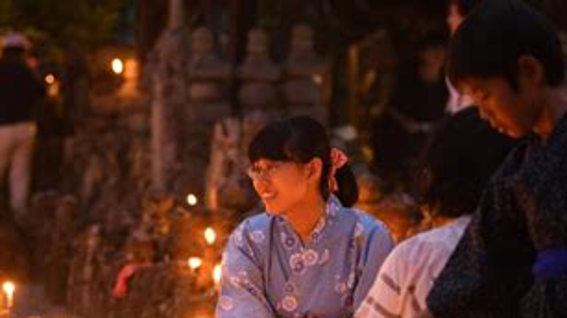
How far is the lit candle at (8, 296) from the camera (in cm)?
1242.7
